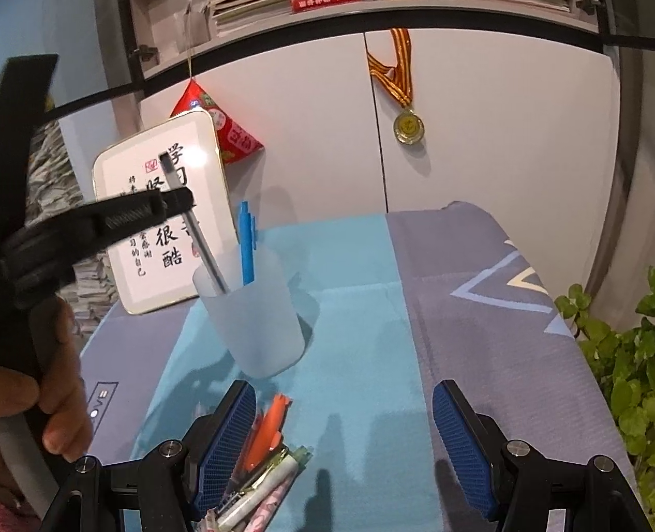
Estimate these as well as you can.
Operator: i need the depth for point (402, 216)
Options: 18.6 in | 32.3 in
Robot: 18.6 in
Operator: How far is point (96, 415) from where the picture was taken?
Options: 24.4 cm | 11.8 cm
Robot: 24.4 cm
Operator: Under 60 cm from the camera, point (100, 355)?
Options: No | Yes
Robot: Yes
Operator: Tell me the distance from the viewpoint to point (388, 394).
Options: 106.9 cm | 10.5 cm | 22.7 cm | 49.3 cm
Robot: 22.7 cm
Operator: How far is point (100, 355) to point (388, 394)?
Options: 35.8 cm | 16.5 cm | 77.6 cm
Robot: 35.8 cm
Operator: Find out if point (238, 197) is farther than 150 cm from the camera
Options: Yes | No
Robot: No
